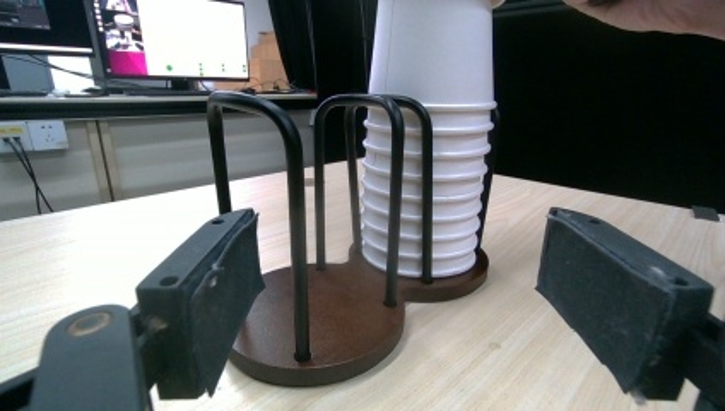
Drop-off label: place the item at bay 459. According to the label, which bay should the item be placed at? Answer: Bay 459
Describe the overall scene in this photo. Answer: A dark brown rack with black metal loops stands on a pale wooden table, and one side of it holds a stack of white cups with a hand at the top. Two black gripper fingers reach in from the left and right edges. Behind the table are monitors on a desk, a wall socket with cables, and a black curtain.
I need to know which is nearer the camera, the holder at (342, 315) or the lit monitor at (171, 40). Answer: The holder is nearer the lens.
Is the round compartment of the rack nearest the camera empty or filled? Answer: Empty
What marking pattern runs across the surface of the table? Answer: Light wood grain
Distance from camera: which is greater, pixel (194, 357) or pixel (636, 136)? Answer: I'd go with pixel (636, 136).
